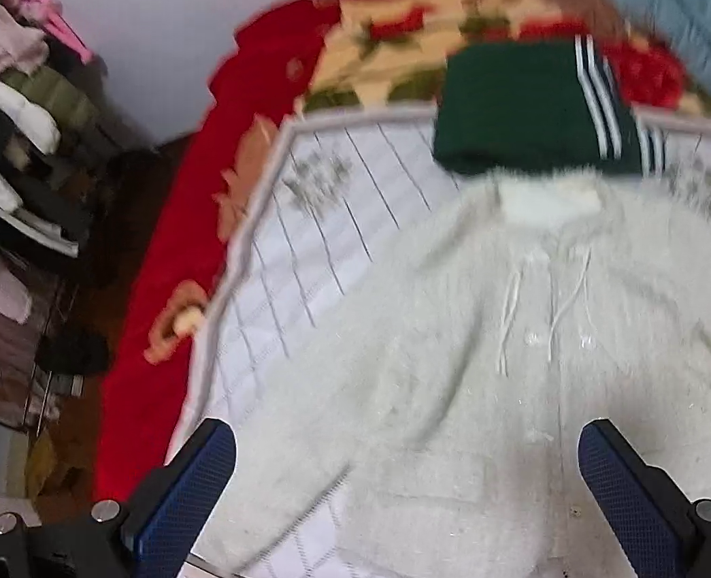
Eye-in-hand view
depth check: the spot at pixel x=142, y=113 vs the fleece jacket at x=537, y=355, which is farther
the spot at pixel x=142, y=113
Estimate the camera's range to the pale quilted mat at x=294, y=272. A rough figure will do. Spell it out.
six hundred twenty-nine millimetres
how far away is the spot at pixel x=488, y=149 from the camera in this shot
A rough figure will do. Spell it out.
five hundred twenty-seven millimetres
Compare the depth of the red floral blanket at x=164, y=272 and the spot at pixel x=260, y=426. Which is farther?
the red floral blanket at x=164, y=272
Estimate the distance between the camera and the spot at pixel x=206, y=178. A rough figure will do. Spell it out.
seven hundred eighty-eight millimetres
